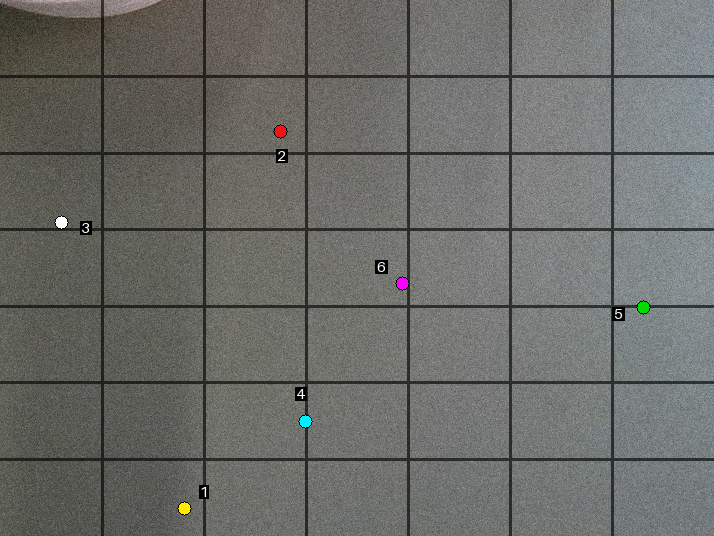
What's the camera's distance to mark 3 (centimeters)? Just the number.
37.6
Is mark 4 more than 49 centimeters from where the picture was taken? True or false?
false
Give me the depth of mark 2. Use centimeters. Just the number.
38.7
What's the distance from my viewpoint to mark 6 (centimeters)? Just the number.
39.4
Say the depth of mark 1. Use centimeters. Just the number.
38.2
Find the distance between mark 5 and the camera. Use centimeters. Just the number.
40.8
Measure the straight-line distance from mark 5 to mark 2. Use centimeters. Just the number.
23.4
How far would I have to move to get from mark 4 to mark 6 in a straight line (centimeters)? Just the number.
9.5
